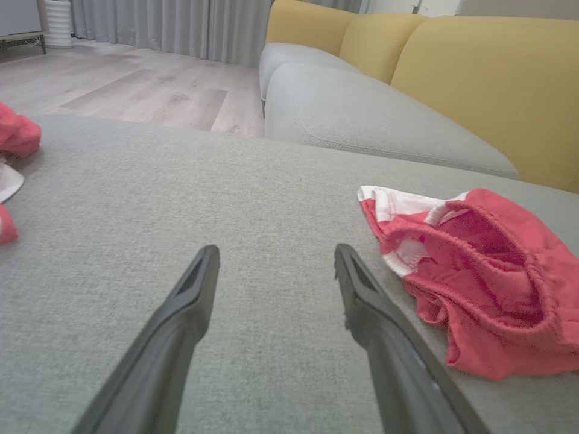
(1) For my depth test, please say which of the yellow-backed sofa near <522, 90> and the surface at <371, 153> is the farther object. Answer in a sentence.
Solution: Comparing the yellow-backed sofa near <522, 90> with the surface at <371, 153>, the object at greater depth is the yellow-backed sofa near <522, 90>.
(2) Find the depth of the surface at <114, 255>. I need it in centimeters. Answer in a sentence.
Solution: The distance between the lens and the surface at <114, 255> is 17.7cm.
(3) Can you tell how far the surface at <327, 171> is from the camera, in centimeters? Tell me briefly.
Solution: The surface at <327, 171> is at a depth of 33.5cm.
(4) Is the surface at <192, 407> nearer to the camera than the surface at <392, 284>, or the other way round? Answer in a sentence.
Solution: Comparing how far the surface at <392, 284> and the surface at <192, 407> are from the camera, the nearer is the surface at <192, 407>.
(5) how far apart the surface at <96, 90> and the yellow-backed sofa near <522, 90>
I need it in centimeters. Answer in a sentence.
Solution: The real-world distance between the surface at <96, 90> and the yellow-backed sofa near <522, 90> is approximately 197.7cm.
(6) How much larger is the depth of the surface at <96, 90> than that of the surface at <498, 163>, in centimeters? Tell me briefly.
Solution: Depth-wise, the surface at <96, 90> exceeds the surface at <498, 163> by 97.3cm.
